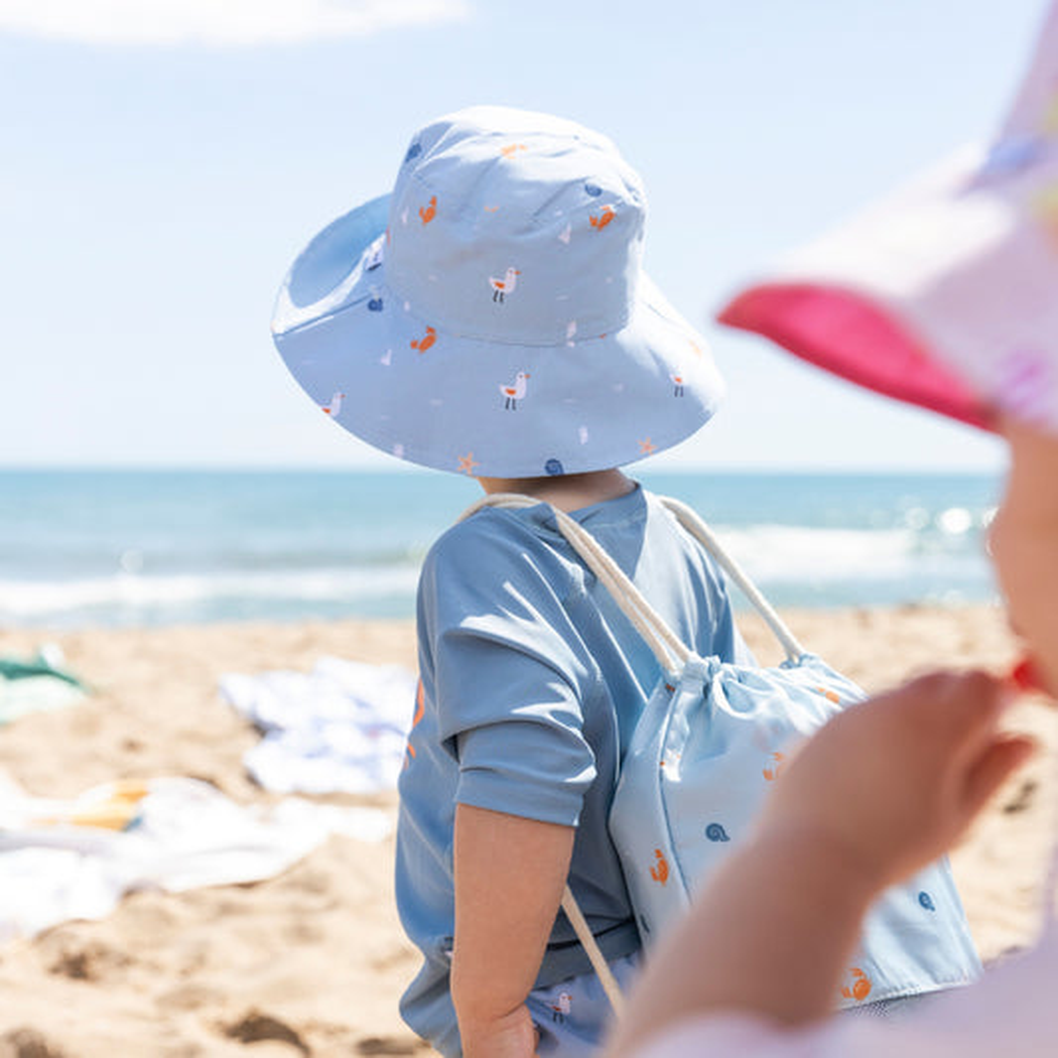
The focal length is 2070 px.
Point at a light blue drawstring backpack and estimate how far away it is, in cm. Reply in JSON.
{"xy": [731, 781], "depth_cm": 133.1}
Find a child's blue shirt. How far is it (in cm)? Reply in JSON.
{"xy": [536, 709], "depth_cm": 133.5}
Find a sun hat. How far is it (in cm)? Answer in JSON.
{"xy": [499, 306], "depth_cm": 145.4}
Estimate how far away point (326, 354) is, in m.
1.53
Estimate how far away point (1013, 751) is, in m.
0.98
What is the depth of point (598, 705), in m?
1.39
